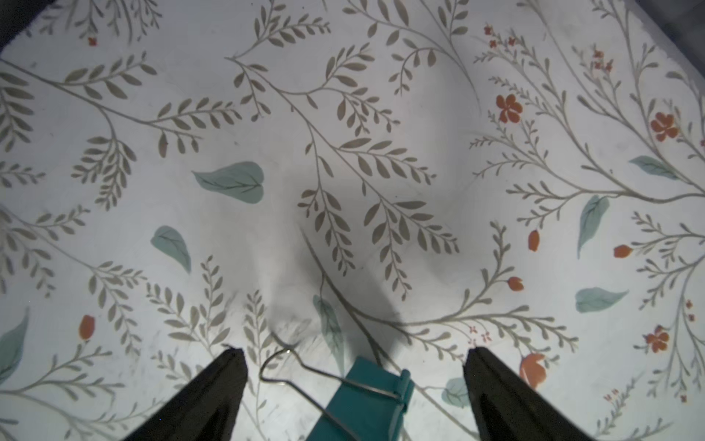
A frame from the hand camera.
**Question:** Report the depth value at the spot at pixel column 323, row 192. (in centimetres)
**Answer:** ~12.0 cm

**Question:** Let me know the depth of the spot at pixel column 322, row 42. (in centimetres)
**Answer:** ~12.3 cm

**Question:** What's the depth to the spot at pixel column 226, row 308? (in centimetres)
**Answer:** ~11.5 cm

**Question:** What's nearer the camera in this picture, the spot at pixel column 537, row 17 or the spot at pixel column 105, row 199?
**Answer:** The spot at pixel column 105, row 199

